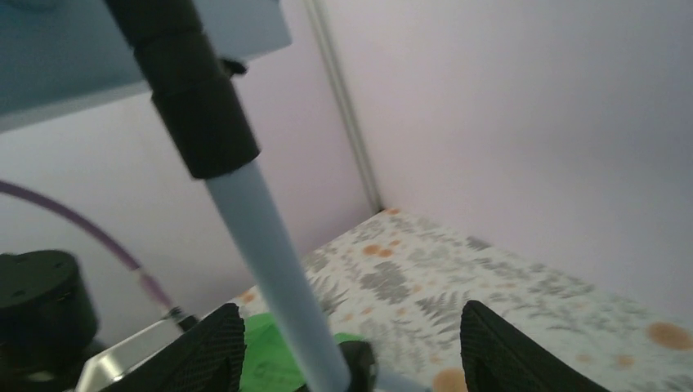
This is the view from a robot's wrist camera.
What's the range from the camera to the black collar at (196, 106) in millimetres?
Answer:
That's 97 mm.
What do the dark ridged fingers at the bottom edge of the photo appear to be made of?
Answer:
They appear to be made of black plastic or rubber.
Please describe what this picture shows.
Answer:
The picture shows a close, tilted view of a light grey rod with a black upper section, extending down between two dark ridged gripper fingers, with a green object, a speckled patterned surface and pale walls behind it.
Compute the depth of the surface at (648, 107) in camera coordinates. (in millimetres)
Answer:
Approximately 356 mm.
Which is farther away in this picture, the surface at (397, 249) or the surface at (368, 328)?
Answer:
It's the surface at (397, 249).
